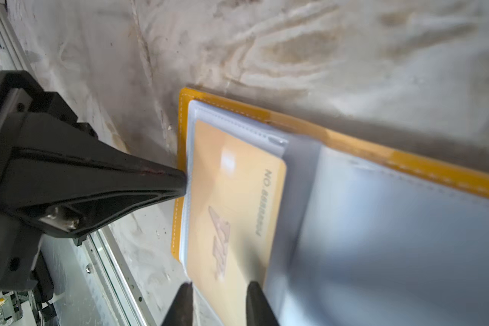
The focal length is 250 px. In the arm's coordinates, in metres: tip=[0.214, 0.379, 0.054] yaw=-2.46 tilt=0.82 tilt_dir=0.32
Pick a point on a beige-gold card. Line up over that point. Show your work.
Beige-gold card: pixel (238, 174)
Going straight down, the gripper lands at: (242, 275)
Gap right in the picture ≈ -0.004 m
Gap up in the picture ≈ 0.039 m
Picture right, in the arm's axes = (cos(yaw), sin(yaw)) = (cos(-2.46), sin(-2.46)) = (-0.777, -0.630)
Picture up, in the arm's axes = (-sin(yaw), cos(yaw)) = (0.630, -0.777)
Move = gap right · picture right + gap up · picture up = -0.004 · (-0.777, -0.630) + 0.039 · (0.630, -0.777) = (0.028, -0.028) m
Goal = tip + move = (0.214, 0.379) + (0.028, -0.028) = (0.242, 0.351) m
Length of the move = √(0.028² + (-0.028)²) = 0.040 m
Already lined up (within 0.02 m)? 0.040 ≥ 0.02, so no
